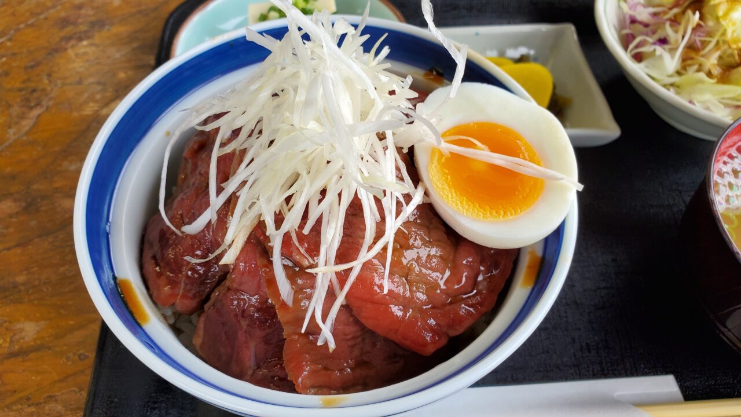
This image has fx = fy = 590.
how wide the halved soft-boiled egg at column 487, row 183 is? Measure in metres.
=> 0.04
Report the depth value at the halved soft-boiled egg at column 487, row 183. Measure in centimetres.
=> 17
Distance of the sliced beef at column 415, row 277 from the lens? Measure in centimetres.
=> 17
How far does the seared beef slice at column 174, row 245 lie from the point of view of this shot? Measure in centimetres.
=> 18
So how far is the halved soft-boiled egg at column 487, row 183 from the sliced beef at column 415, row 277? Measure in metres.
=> 0.03
